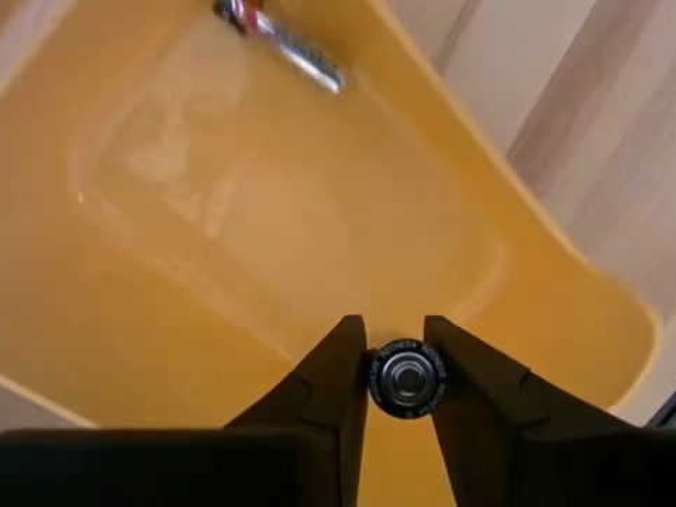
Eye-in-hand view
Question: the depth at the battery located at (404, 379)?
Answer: 83mm

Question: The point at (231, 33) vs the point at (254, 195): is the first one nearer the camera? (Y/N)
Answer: Y

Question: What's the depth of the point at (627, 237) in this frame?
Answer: 226mm

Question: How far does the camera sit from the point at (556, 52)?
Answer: 183mm

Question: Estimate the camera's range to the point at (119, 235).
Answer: 193mm

